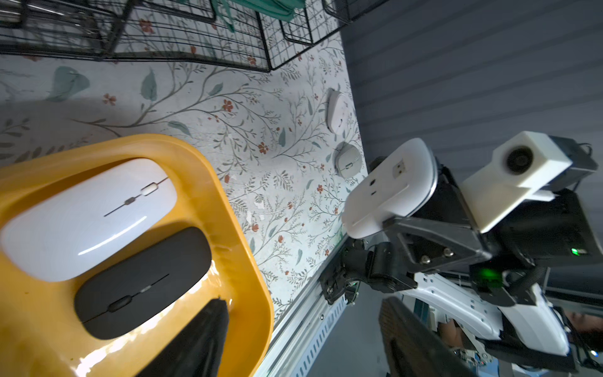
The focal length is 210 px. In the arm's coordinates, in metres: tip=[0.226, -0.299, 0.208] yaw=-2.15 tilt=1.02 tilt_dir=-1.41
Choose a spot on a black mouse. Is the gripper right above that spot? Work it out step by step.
Black mouse: at (143, 280)
Going straight down, the gripper lands at: (168, 263)
Offset right in the picture ≈ -0.019 m
Offset up in the picture ≈ -0.011 m
Picture right, in the arm's axes = (cos(yaw), sin(yaw)) = (cos(-2.15), sin(-2.15)) = (-0.547, -0.837)
Picture up, in the arm's axes = (-sin(yaw), cos(yaw)) = (0.837, -0.547)
Move = offset right * picture right + offset up * picture up = -0.019 * (-0.547, -0.837) + (-0.011) * (0.837, -0.547) = (0.001, 0.022) m
Target = tip + move = (0.226, -0.299) + (0.001, 0.022) = (0.227, -0.277) m
Distance to move = sqrt(0.001^2 + 0.022^2) = 0.022 m
Lined up (within 0.02 m)? 0.022 >= 0.02, so no
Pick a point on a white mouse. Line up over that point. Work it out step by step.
White mouse: at (88, 215)
Going straight down, the gripper lands at: (168, 263)
Offset right in the picture ≈ -0.058 m
Offset up in the picture ≈ 0.042 m
Picture right, in the arm's axes = (cos(yaw), sin(yaw)) = (cos(-2.15), sin(-2.15)) = (-0.547, -0.837)
Picture up, in the arm's axes = (-sin(yaw), cos(yaw)) = (0.837, -0.547)
Move = offset right * picture right + offset up * picture up = -0.058 * (-0.547, -0.837) + 0.042 * (0.837, -0.547) = (0.067, 0.026) m
Target = tip + move = (0.226, -0.299) + (0.067, 0.026) = (0.293, -0.273) m
Distance to move = sqrt(0.067^2 + 0.026^2) = 0.072 m
Already lined up (within 0.02 m)? 0.072 >= 0.02, so no
